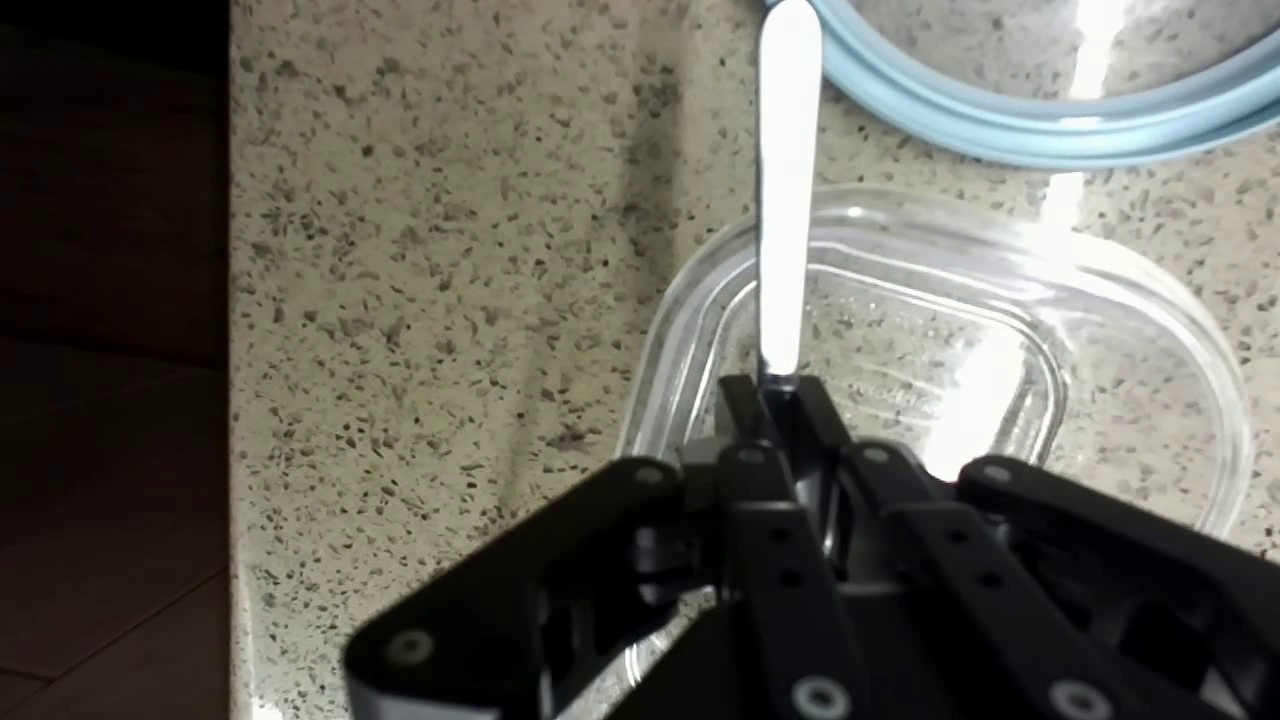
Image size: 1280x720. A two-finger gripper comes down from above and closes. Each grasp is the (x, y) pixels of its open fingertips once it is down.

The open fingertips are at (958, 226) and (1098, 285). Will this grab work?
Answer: No

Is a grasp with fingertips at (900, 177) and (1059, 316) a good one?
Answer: No

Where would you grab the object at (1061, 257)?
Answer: [[986, 320], [1071, 187]]

